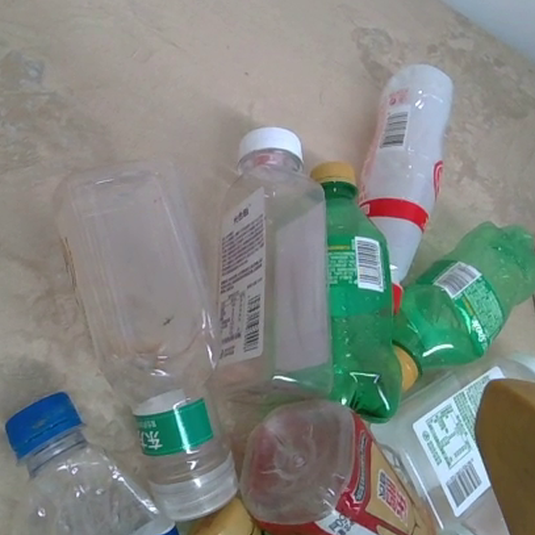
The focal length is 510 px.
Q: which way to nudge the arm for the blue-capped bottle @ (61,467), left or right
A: left
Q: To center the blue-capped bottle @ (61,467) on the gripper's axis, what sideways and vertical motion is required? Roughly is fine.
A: left: 7cm; down: 11cm
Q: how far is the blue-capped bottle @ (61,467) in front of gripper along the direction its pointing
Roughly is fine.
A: 8cm
